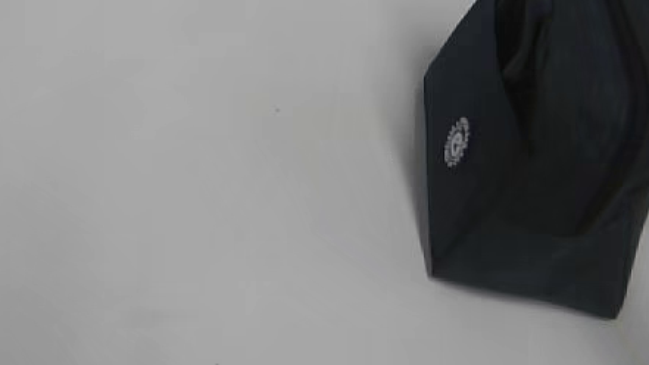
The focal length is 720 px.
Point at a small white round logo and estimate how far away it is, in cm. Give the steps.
Location: (458, 140)
Opposite edges: (448, 166), (465, 117)
Size in pixels = √((465 − 448)² + (166 − 117)²) = 52 px
True size ≈ 3.8 cm
Depth = focal length × true size / size in pixels = 720 × 3.8 / 52 = 52.6 cm
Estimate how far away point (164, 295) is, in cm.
48.1
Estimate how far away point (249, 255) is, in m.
0.512
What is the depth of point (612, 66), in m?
0.414
